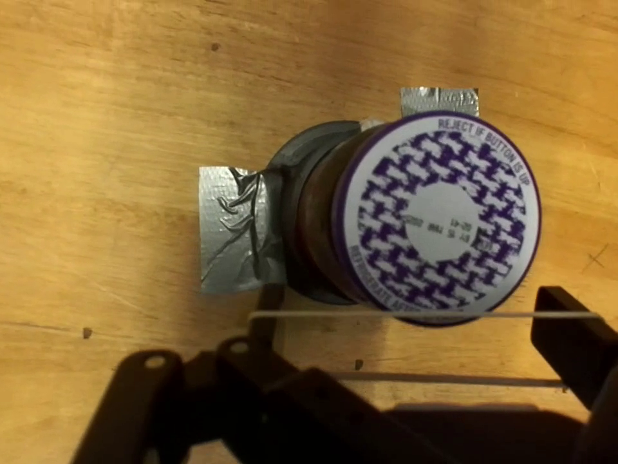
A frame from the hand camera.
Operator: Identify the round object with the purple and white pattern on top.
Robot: It is a jar with a patterned lid.
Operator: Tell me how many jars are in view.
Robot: There is one jar.
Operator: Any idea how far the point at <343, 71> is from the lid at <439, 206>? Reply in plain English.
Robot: 15.6 cm
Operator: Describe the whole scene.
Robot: A jar with a purple and white lid sits in a dark round holder on a wooden surface, seen from above. Pieces of silver tape are stuck to the wood around it. Dark gripper parts, blurry from being close, reach in along the bottom of the view.
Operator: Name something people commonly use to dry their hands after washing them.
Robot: A towel
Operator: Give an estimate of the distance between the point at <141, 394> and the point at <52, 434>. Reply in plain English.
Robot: Approximately 20.6 cm.
